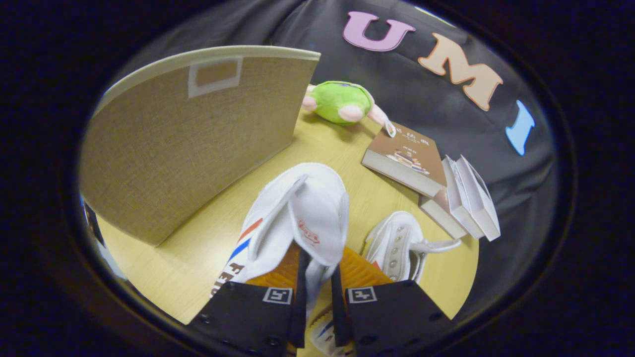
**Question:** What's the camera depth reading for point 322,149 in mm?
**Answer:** 302 millimetres

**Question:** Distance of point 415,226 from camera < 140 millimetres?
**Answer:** No

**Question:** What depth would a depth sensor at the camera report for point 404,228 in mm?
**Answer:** 163 millimetres

